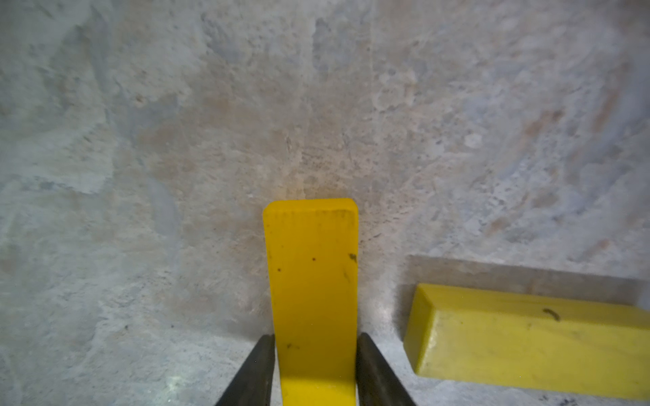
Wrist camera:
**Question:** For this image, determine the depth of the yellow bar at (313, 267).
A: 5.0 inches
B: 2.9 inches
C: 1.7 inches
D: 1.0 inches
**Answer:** B

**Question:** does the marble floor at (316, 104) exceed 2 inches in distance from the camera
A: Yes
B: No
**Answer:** A

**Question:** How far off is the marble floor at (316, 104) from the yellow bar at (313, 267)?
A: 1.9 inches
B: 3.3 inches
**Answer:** A

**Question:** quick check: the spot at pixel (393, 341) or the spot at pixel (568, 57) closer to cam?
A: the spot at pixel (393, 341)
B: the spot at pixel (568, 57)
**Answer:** B

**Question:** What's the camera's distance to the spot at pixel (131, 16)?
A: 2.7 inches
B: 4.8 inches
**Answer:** A

